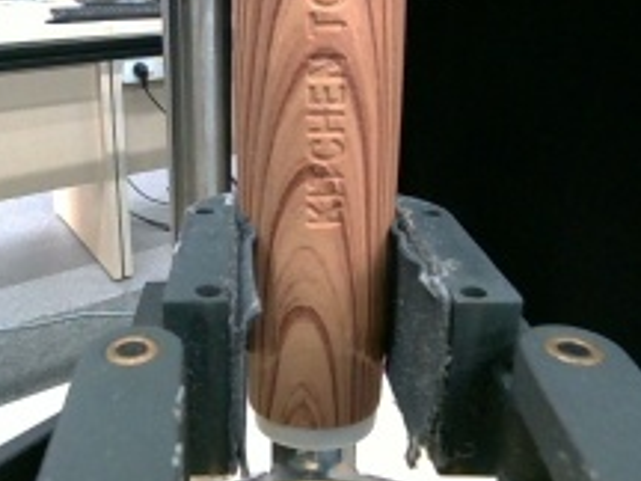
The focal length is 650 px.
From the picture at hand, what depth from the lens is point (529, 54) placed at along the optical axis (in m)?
1.179

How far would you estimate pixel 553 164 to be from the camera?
47.10 inches

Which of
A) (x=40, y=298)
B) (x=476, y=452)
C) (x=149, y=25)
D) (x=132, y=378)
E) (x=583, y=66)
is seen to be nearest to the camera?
(x=132, y=378)

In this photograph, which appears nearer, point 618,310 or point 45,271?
point 618,310

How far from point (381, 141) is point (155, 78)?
169.5 cm

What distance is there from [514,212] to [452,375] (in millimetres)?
1252

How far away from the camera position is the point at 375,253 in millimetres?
99

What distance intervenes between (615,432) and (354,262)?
0.043 meters

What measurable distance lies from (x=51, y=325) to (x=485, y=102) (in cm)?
124.0

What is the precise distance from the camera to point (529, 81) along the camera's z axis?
1.192 m

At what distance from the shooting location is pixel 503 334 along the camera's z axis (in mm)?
82

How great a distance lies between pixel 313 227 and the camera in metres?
0.095

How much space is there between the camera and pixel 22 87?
1.487 m

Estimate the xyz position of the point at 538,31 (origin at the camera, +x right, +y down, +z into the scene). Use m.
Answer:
(0.383, -0.371, 1.156)

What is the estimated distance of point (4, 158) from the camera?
60.36 inches

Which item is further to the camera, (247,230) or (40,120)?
(40,120)

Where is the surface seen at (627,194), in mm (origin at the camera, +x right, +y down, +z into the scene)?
(504, -78, 1108)

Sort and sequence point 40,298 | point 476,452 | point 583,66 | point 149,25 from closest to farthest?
point 476,452
point 583,66
point 149,25
point 40,298

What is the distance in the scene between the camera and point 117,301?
1839mm

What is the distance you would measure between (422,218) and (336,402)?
3.3 centimetres

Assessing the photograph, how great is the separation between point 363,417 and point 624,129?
1.107 metres

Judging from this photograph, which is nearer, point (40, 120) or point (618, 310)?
point (618, 310)

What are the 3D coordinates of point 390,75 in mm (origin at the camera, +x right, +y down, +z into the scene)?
(10, -24, 92)
